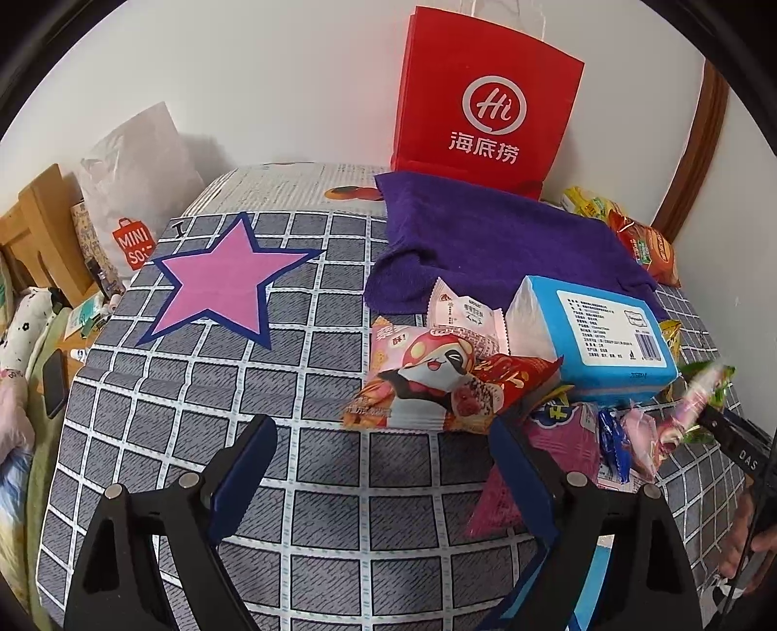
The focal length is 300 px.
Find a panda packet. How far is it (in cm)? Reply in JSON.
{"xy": [427, 380], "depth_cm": 13.7}
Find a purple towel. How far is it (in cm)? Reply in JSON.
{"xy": [479, 237], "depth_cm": 32.2}
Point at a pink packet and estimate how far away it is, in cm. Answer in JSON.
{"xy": [462, 316], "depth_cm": 21.1}
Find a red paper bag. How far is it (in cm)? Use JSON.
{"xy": [486, 97], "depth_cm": 26.0}
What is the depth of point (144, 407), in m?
0.16
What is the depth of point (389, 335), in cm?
18.7
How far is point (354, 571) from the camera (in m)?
0.12
